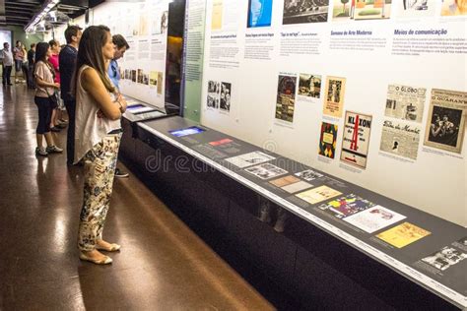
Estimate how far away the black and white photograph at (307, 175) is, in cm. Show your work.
Endpoints: (294, 174), (323, 175)
True span ~ 19.2 cm
Apparent span = sqrt((323 - 294)**2 + (175 - 174)**2) = 29 px
Focal length ~ 400 px
Depth = focal length * true span / apparent span = 400 * 19.2 / 29 = 264.8 cm
